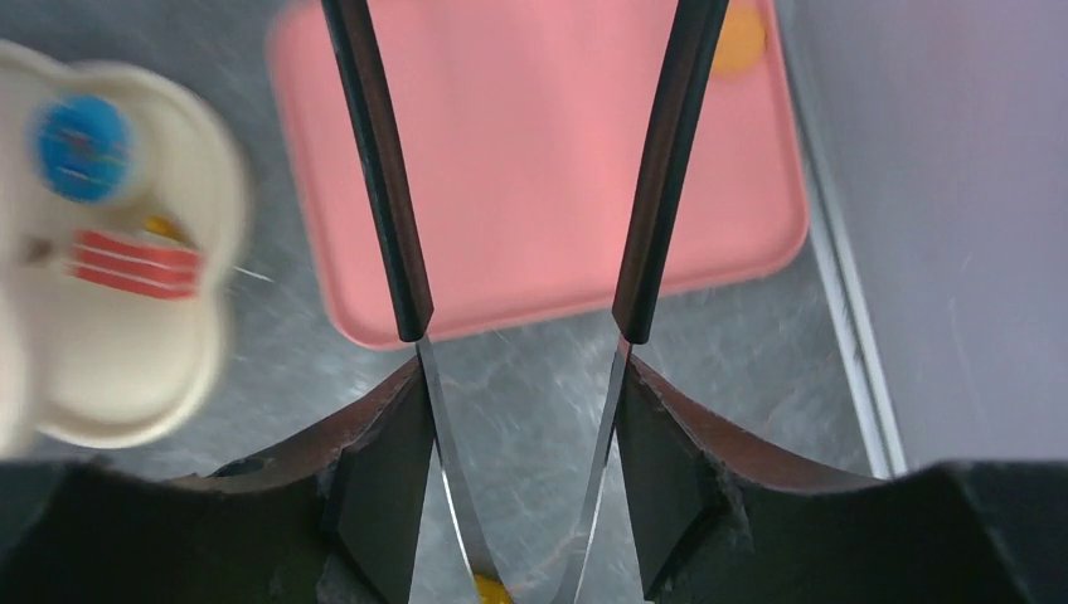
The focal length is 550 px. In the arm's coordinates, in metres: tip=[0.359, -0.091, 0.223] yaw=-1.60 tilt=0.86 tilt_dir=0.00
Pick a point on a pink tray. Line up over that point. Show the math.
Pink tray: pixel (524, 76)
Spot straight below the gripper: (541, 320)
Offset right in the picture ≈ -0.009 m
Offset up in the picture ≈ 0.154 m
Picture right, in the arm's axes = (cos(yaw), sin(yaw)) = (cos(-1.60), sin(-1.60)) = (-0.029, -1.000)
Picture up, in the arm's axes = (-sin(yaw), cos(yaw)) = (1.000, -0.029)
Move = offset right * picture right + offset up * picture up = -0.009 * (-0.029, -1.000) + 0.154 * (1.000, -0.029) = (0.154, 0.005) m
New position = tip + move = (0.359, -0.091) + (0.154, 0.005) = (0.513, -0.086) m
Length of the move = sqrt(0.154^2 + 0.005^2) = 0.154 m
Lined up already (within 0.02 m)? 0.154 >= 0.02, so no
